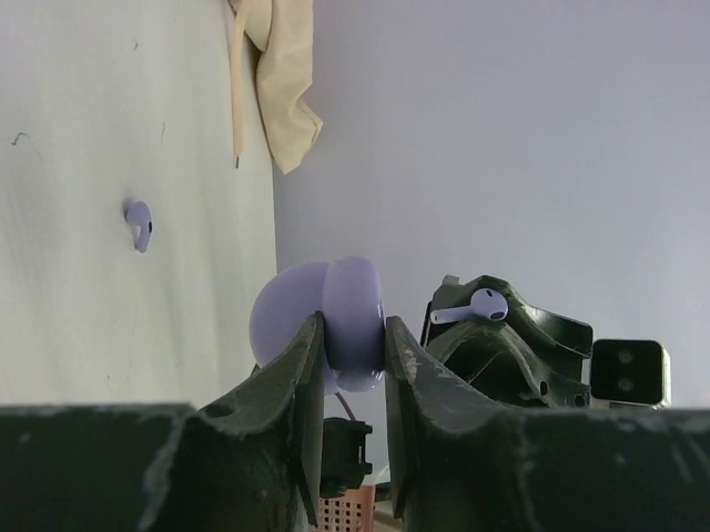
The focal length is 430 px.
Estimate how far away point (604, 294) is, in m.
0.783
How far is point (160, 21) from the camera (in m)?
0.300
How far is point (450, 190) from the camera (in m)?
0.738
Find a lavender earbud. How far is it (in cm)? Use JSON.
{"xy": [139, 213], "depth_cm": 26.5}
